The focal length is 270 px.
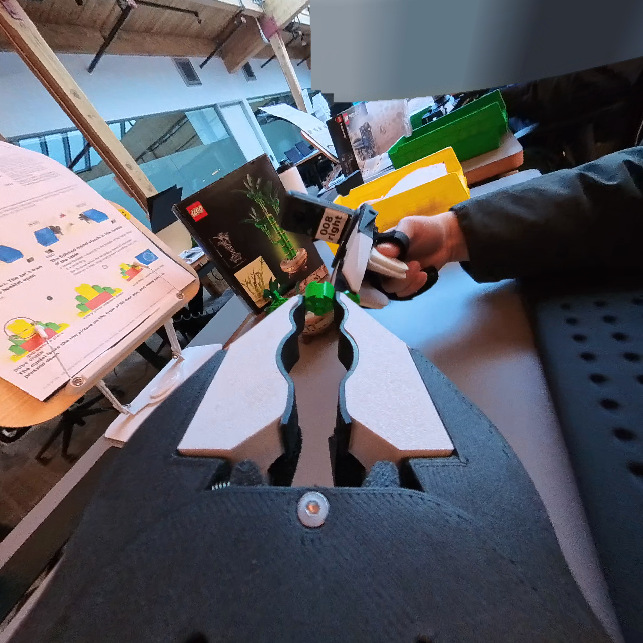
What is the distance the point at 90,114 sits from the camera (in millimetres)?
2454

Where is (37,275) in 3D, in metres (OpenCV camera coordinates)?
(-0.399, -0.065, 0.379)

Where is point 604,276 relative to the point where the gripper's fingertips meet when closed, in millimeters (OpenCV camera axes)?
(281, -30, 115)

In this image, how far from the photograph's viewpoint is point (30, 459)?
7.323 feet

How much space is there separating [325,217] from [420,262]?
12.3 cm

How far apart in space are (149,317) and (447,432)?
0.48m

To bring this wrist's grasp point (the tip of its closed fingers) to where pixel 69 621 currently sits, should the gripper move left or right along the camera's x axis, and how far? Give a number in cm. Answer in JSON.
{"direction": "left", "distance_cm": 3.6}

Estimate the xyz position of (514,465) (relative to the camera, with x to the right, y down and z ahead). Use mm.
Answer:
(43, 32, 60)

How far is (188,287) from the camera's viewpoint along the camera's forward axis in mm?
508

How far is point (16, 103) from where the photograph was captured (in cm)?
300.6

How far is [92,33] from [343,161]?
5214mm

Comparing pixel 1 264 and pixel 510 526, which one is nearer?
pixel 510 526

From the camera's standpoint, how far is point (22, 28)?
7.018 feet

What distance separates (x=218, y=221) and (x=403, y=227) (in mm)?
341

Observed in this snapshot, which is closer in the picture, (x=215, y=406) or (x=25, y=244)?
(x=215, y=406)

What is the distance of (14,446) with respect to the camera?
263.3 centimetres

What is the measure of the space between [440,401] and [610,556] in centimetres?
16.6

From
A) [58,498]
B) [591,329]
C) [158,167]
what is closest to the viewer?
[591,329]

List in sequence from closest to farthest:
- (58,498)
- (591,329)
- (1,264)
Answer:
(591,329), (1,264), (58,498)

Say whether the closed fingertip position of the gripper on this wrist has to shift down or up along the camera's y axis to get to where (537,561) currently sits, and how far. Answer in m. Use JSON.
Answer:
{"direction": "down", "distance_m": 0.056}

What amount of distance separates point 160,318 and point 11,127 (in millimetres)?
4535

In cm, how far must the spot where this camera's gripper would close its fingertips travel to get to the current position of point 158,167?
567.5

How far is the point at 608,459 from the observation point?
163mm

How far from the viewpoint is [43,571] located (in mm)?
319

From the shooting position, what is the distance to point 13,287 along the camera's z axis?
359 mm

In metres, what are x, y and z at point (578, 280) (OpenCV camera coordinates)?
(0.270, -0.043, 0.283)

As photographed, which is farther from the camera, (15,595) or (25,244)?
(25,244)
